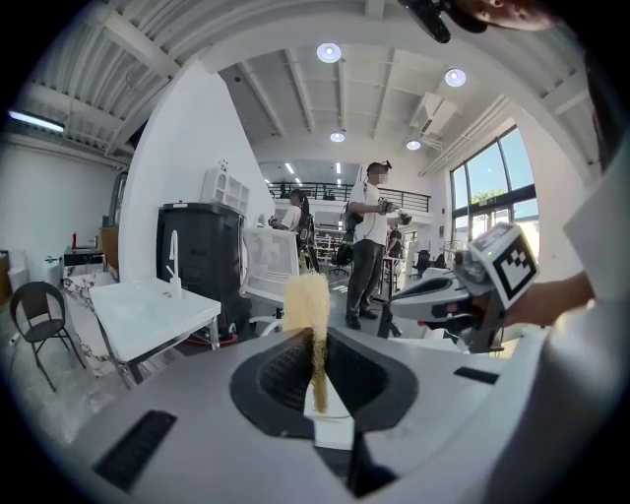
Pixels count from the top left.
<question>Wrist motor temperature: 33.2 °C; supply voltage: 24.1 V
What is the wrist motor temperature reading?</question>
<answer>The wrist motor temperature is 33.2 °C.</answer>
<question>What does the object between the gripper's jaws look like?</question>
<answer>A pale yellow, sponge-like block</answer>
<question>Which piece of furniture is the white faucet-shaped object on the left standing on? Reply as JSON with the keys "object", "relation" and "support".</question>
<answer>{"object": "white faucet-shaped object", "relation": "on", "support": "white table"}</answer>
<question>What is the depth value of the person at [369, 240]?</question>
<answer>4.7 feet</answer>
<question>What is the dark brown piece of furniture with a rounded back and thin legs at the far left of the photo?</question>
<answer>A chair</answer>
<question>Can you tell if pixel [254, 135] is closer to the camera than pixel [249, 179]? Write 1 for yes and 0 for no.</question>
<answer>0</answer>
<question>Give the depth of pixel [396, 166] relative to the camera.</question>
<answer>17.5 feet</answer>
